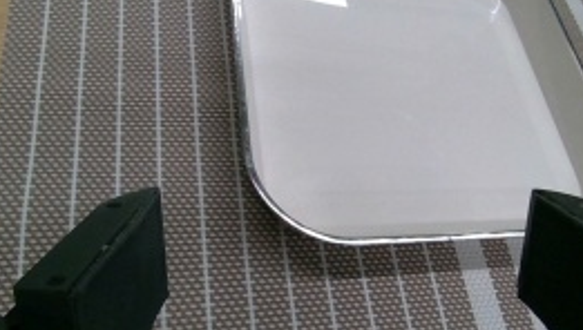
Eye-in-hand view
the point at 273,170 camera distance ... 16.8 cm
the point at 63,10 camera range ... 18.0 cm
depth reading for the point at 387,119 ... 19.2 cm
